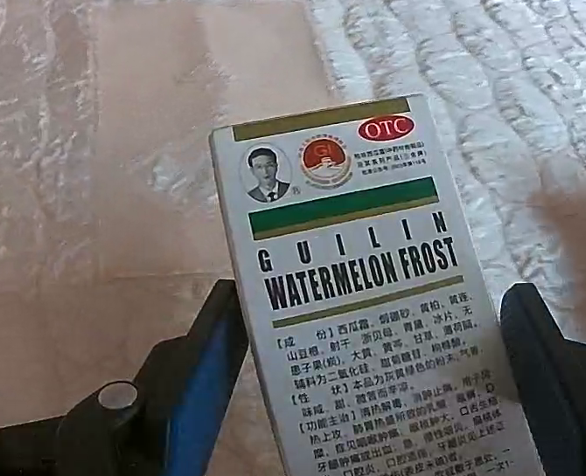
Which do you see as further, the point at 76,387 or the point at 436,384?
the point at 76,387

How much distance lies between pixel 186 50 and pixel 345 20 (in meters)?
0.074

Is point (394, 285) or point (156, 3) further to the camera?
point (156, 3)

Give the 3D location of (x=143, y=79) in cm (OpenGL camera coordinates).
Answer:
(-6.2, 6.2, -20.6)

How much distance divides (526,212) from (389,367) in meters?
0.120

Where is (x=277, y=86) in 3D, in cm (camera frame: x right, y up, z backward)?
(-0.7, 6.1, -21.0)

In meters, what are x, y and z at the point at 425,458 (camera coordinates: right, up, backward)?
(0.024, -0.044, -0.097)

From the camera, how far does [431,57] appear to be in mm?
225

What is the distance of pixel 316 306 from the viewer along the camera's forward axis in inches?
4.04

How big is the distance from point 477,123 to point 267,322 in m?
0.149

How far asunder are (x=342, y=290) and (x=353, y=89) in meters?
0.131

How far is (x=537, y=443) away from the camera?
89mm

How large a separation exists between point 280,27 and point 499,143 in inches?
4.27

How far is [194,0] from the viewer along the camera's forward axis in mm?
230

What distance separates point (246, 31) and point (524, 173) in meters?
0.133

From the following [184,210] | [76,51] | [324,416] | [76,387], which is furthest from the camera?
[76,51]

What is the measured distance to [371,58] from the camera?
222 millimetres

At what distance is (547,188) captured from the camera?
0.198 metres

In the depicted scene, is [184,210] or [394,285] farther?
[184,210]

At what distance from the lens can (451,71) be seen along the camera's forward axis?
0.223 meters

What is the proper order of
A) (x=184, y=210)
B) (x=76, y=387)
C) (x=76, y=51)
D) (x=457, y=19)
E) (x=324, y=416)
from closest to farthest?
1. (x=324, y=416)
2. (x=76, y=387)
3. (x=184, y=210)
4. (x=76, y=51)
5. (x=457, y=19)

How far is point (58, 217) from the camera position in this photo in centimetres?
17.7

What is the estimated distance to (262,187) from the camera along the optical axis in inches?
4.20
